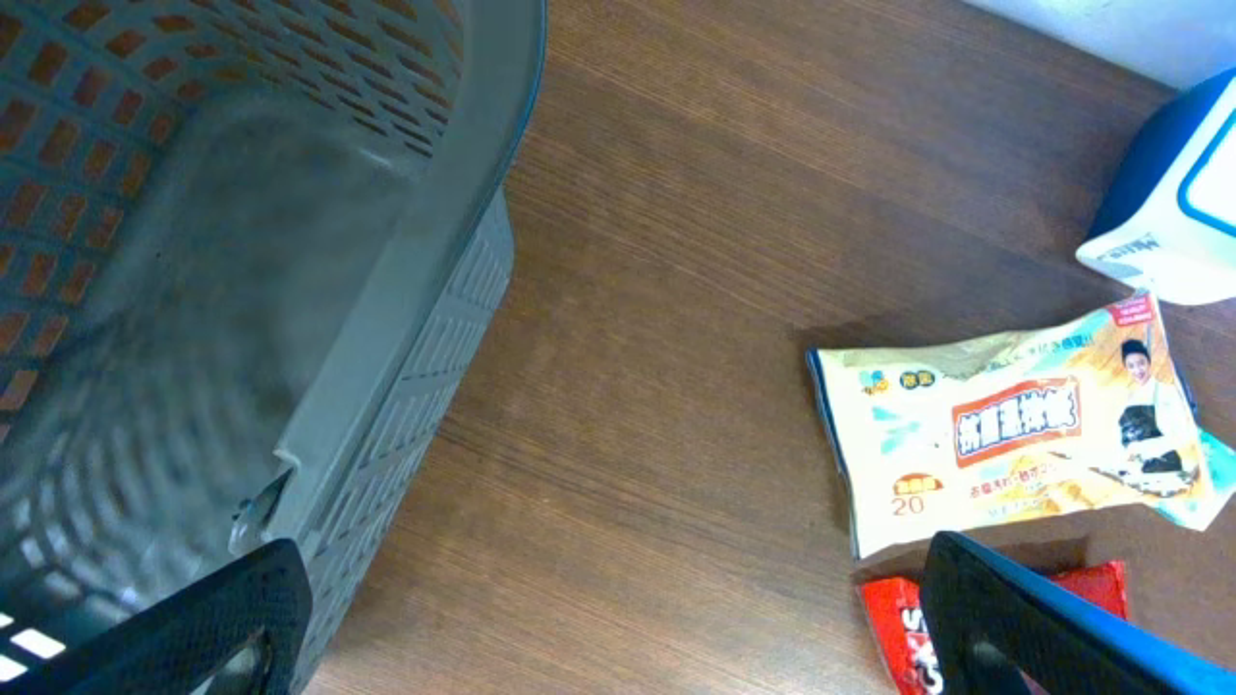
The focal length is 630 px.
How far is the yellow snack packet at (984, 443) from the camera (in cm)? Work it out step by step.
True size: about 20.8 cm
Opposite edges: (841, 468), (1189, 408)
Size in pixels = sqrt((1189 - 841)^2 + (468 - 408)^2) = 353 px
Depth = focal length * true size / size in pixels = 630 * 20.8 / 353 = 37.1 cm
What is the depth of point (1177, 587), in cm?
41.6
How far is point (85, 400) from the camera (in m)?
0.394
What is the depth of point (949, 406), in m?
0.393
